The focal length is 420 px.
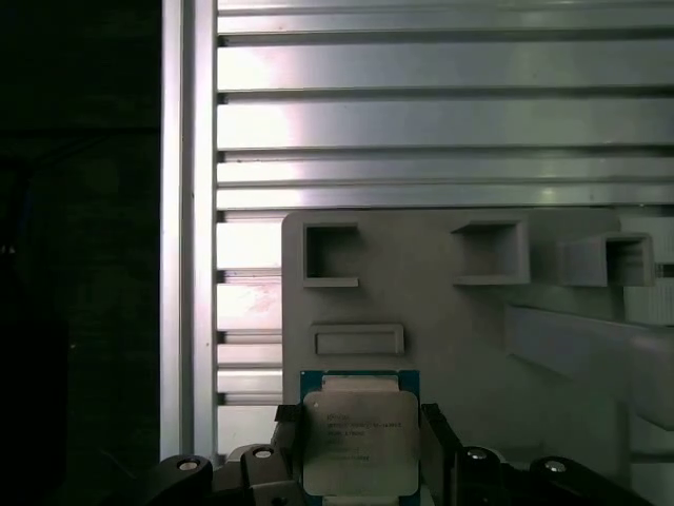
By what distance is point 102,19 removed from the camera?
1139 millimetres

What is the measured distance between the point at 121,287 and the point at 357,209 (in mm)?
1020

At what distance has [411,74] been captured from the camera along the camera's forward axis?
27.9 cm

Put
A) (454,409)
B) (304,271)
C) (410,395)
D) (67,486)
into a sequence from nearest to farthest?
(410,395) < (304,271) < (454,409) < (67,486)

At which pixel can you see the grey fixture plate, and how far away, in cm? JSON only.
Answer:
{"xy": [454, 317], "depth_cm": 26.5}

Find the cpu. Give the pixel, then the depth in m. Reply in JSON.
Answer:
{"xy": [361, 421], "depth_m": 0.151}

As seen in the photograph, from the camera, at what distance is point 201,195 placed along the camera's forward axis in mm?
278

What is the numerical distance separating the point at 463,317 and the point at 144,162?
3.543ft

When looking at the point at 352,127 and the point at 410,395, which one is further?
the point at 352,127

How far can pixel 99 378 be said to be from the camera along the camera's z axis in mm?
1096

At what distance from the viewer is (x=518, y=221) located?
0.750 ft

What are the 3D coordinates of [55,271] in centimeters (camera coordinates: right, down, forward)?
(-75.2, 3.8, 111.3)

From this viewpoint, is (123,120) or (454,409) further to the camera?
(123,120)

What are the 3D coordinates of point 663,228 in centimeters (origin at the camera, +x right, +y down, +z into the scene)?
(21.7, -1.9, 27.2)

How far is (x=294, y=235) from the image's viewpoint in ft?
0.884

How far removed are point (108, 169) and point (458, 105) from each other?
3.608 ft

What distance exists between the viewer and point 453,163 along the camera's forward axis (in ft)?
0.908

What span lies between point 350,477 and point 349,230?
5.71 inches

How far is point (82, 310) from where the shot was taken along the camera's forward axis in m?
1.106
